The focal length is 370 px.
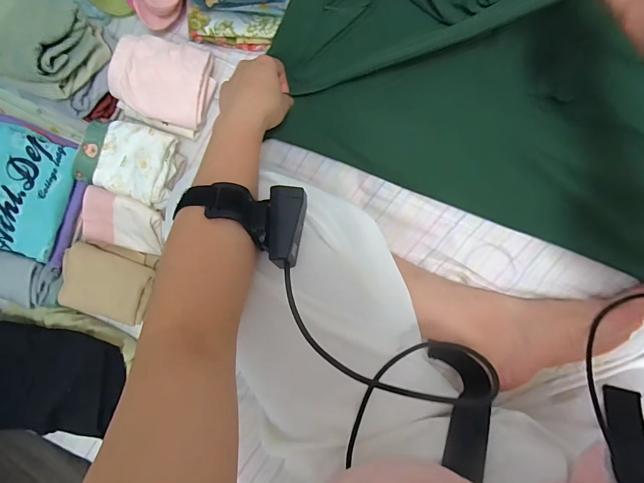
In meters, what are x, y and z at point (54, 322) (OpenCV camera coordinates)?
(-0.367, 0.112, 0.483)

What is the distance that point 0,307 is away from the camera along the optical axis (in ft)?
1.696

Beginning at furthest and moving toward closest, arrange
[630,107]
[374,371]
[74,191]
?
[74,191], [630,107], [374,371]

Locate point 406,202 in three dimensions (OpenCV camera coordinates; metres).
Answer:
(0.100, -0.046, 0.452)

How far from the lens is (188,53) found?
42.3 centimetres

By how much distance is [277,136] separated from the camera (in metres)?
0.449

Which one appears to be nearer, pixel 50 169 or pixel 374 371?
pixel 374 371

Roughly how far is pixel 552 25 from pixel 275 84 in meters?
0.280

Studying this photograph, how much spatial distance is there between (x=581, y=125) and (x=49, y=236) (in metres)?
0.620

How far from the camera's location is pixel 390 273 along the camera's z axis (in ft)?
1.316

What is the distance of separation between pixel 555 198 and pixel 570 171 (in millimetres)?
32

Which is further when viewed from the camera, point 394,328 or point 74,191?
point 74,191

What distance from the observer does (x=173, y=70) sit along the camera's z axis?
0.416m

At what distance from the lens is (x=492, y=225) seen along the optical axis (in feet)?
1.479

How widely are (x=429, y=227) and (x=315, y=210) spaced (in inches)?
6.31

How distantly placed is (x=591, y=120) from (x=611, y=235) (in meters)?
0.131

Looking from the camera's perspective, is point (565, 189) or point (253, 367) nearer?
point (253, 367)

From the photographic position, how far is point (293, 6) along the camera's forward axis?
1.269 ft

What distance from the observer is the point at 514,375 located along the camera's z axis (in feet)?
1.373

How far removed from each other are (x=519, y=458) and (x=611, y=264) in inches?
10.17

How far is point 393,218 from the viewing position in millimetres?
454

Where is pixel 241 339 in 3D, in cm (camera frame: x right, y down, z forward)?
(-8.3, 10.1, 37.1)

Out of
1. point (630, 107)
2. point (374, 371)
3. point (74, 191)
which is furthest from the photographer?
point (74, 191)
